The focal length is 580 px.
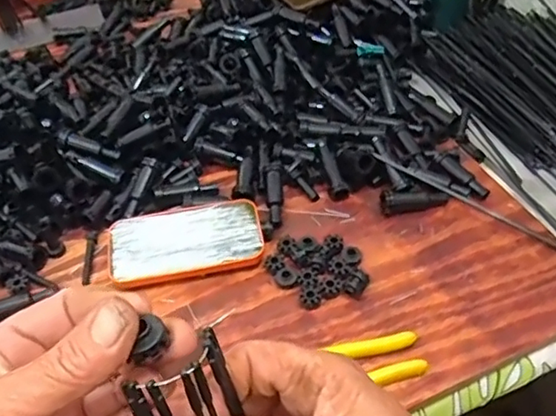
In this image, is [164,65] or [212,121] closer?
[212,121]

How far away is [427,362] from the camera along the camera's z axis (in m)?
0.472

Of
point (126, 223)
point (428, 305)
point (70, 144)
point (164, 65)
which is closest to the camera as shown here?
point (428, 305)

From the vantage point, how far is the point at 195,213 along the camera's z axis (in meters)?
0.566

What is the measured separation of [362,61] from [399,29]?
9.5 cm

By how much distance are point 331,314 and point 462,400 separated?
13.0 cm

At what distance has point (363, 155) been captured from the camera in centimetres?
59.1

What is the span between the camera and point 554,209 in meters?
0.594

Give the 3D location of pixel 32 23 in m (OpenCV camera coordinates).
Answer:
(-0.363, -0.274, 0.862)

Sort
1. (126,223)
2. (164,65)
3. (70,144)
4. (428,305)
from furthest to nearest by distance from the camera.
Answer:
1. (164,65)
2. (70,144)
3. (126,223)
4. (428,305)

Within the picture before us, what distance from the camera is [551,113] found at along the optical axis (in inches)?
25.82

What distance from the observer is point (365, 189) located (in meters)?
0.618

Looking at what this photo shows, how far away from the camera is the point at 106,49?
0.827m

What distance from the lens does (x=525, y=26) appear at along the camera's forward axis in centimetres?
73.5

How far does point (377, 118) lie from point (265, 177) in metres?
0.161

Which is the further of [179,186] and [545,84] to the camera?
[545,84]

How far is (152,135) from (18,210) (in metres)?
0.157

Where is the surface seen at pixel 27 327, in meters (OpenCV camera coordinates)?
(-0.106, 0.051, 0.246)

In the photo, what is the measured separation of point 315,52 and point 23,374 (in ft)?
2.056

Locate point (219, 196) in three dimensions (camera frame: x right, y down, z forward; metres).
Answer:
(-0.061, -0.012, 0.604)

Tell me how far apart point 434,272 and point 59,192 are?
15.01 inches

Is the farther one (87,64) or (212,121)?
(87,64)

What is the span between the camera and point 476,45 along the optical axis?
0.752 m
